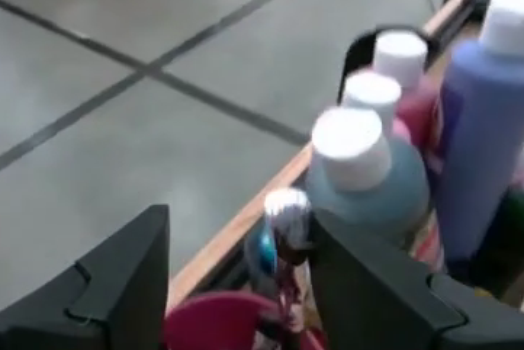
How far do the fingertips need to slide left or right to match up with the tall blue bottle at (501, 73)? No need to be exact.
right: 14 centimetres
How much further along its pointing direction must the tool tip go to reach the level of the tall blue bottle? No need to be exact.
13 centimetres
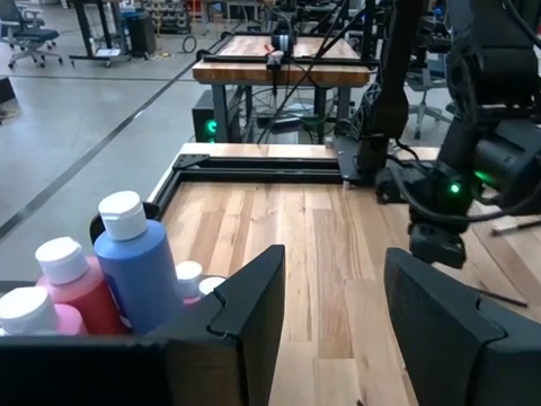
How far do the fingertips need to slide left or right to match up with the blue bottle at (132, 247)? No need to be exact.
left: 13 centimetres
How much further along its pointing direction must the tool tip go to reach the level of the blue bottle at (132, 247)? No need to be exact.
13 centimetres
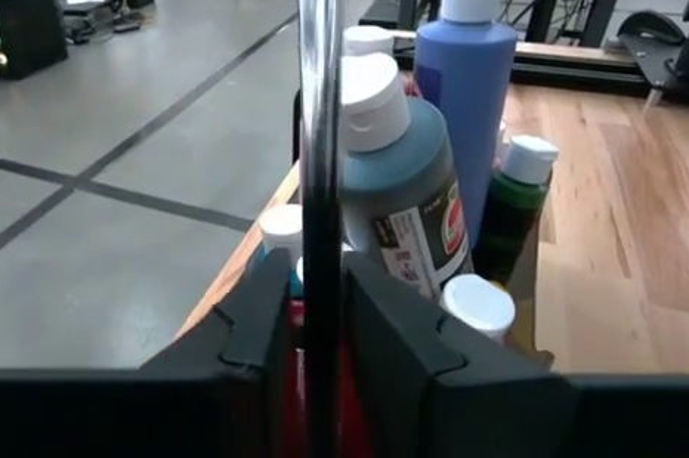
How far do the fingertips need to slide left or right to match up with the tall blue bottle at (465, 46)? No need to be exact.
right: 8 centimetres
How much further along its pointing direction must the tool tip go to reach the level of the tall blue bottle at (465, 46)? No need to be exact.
14 centimetres
